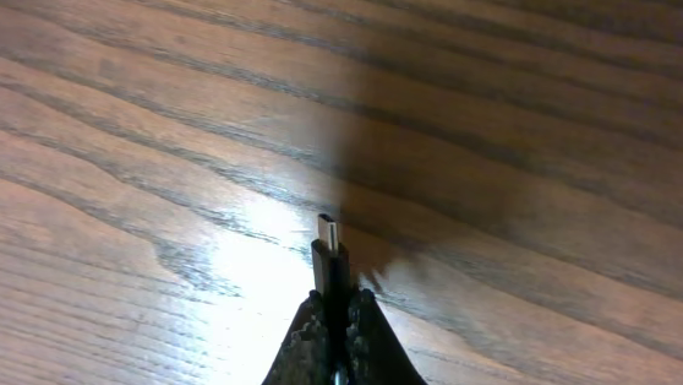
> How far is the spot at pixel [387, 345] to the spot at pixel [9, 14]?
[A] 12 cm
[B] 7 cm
A
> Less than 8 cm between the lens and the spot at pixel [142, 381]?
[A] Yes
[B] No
B
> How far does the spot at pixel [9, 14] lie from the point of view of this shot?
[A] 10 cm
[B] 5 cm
A
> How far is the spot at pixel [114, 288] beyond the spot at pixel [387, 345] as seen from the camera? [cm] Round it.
5 cm.
